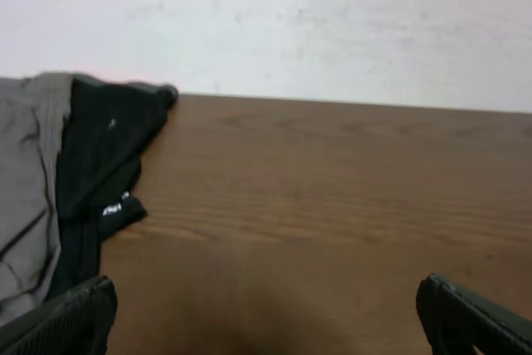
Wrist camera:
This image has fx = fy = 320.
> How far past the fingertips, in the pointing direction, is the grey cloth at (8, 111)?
11.6in
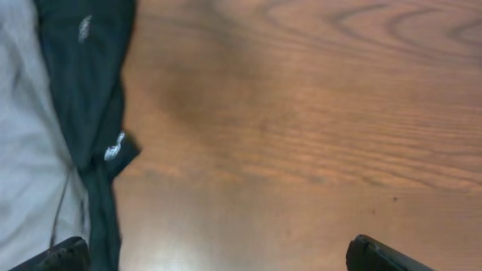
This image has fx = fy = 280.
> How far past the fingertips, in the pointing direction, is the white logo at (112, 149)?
9.4in
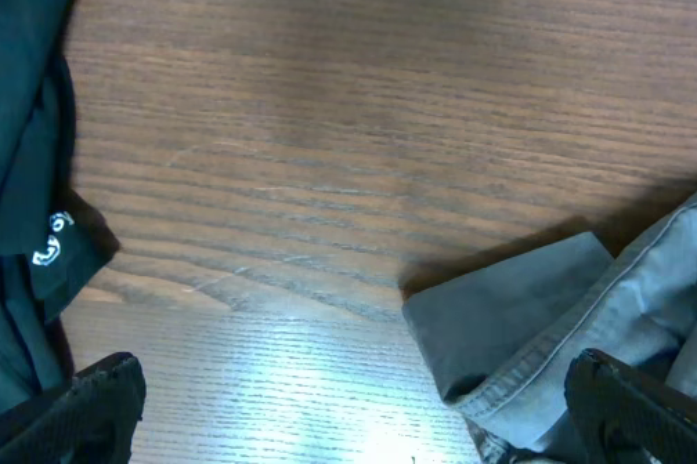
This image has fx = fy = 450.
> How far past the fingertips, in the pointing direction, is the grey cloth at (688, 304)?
4.6in
